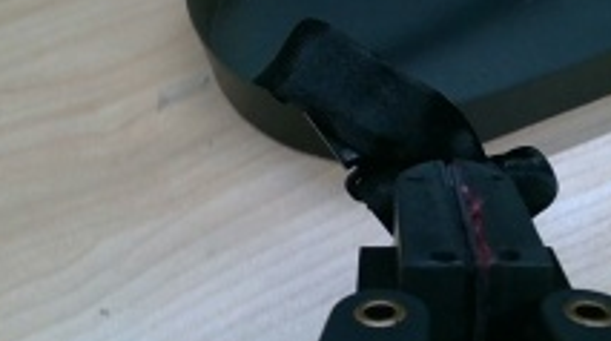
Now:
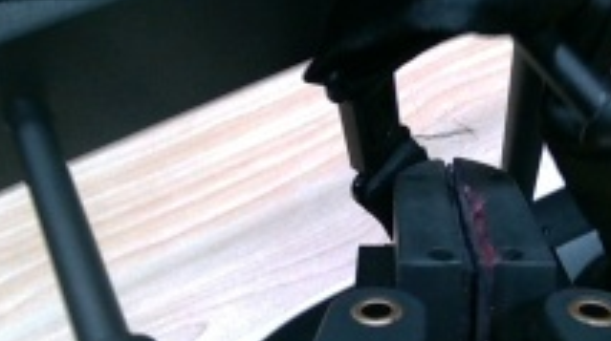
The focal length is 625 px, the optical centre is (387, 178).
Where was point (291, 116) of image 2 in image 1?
out of view
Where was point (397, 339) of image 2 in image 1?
on the gripper
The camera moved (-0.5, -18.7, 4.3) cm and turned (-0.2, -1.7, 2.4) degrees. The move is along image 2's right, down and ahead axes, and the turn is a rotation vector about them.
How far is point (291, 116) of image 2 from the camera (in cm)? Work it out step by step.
Same point in image 1: out of view, so can't triangulate
Depth ~ 32.5 cm
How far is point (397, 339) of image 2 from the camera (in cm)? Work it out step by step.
Same point in image 1: it moves with the camera, so can't triangulate
Depth ~ 6.8 cm
